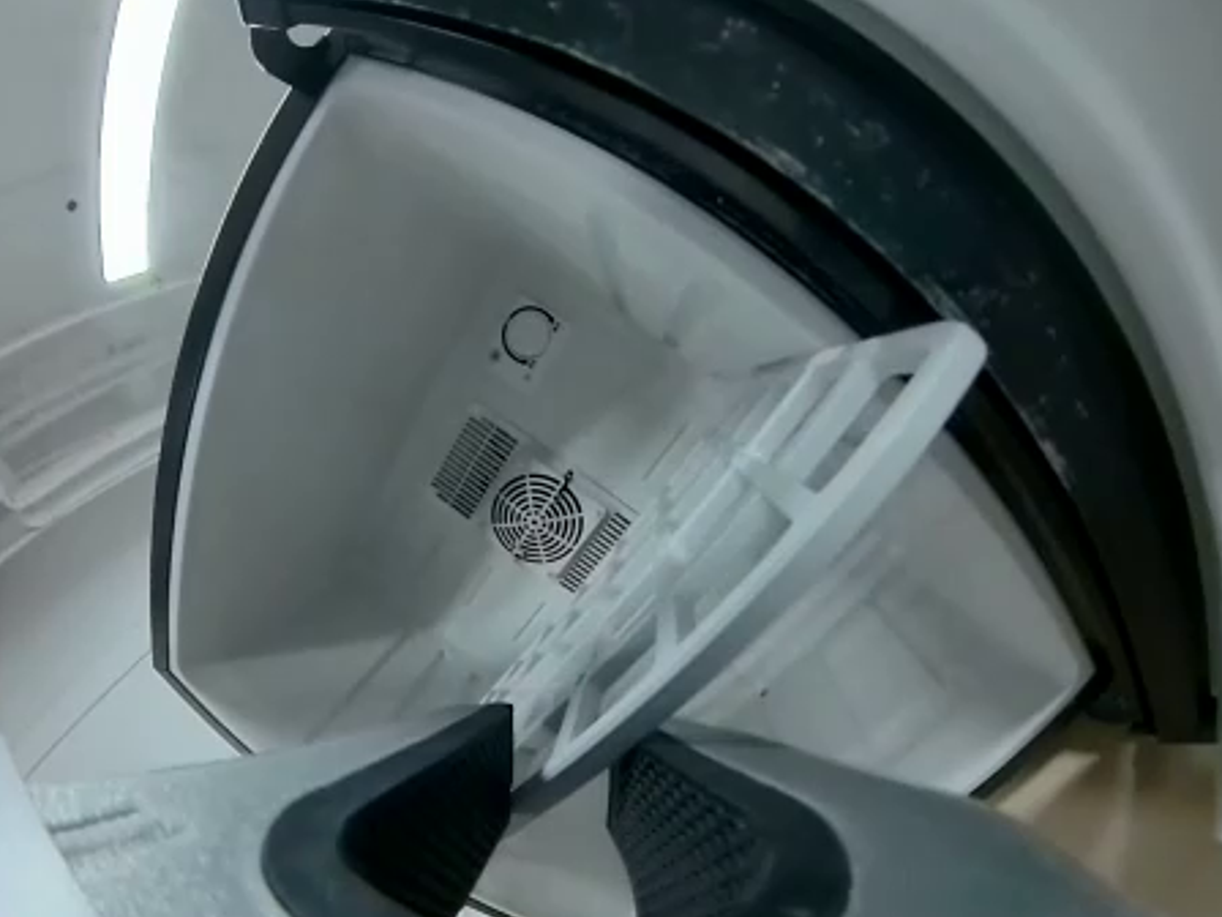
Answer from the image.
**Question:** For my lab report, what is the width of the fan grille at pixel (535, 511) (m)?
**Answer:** About 0.080 meters

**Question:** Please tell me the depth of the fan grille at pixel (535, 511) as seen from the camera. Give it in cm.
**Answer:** About 35.2 centimeters

